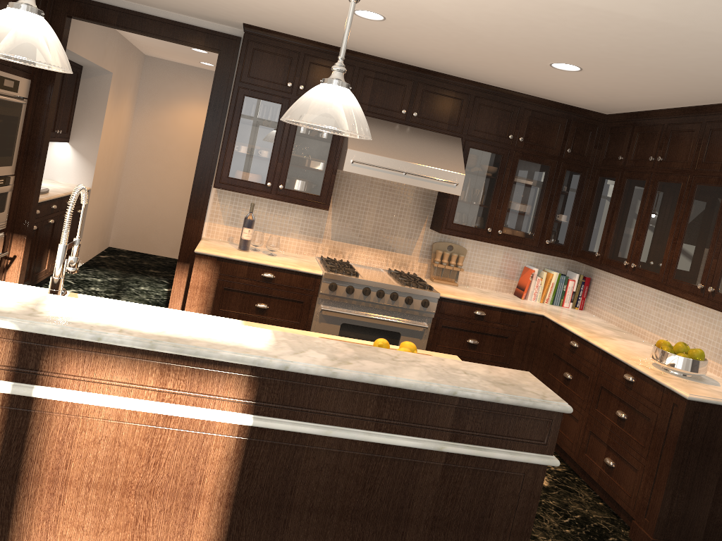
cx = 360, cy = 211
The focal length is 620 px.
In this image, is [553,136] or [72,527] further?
[553,136]

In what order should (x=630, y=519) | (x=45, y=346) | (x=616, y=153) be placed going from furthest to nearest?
(x=616, y=153)
(x=630, y=519)
(x=45, y=346)

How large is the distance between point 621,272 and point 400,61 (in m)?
2.29

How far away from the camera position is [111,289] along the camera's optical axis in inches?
247

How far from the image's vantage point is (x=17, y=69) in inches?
169

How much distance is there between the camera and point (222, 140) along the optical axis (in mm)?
4714

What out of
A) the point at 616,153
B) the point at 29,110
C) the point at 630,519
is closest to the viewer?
the point at 630,519

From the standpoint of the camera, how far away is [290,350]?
198 cm

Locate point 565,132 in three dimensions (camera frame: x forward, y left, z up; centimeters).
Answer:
(517, -170, 66)

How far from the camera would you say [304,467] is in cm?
194

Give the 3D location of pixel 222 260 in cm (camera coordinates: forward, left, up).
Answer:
(450, 100, -35)

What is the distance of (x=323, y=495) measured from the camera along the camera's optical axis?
1.95 meters

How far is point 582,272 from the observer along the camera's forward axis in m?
5.65

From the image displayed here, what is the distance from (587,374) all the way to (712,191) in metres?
1.44

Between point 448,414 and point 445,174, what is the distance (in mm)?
2901

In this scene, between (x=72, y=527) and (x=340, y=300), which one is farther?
(x=340, y=300)

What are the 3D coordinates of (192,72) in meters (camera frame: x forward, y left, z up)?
(8.28, 2.25, 1.86)

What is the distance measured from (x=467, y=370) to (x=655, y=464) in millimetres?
1969

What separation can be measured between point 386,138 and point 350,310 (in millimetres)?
1336

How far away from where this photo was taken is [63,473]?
181cm

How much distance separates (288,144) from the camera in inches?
189

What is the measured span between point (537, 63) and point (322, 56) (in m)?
1.67

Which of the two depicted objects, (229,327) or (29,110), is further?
(29,110)
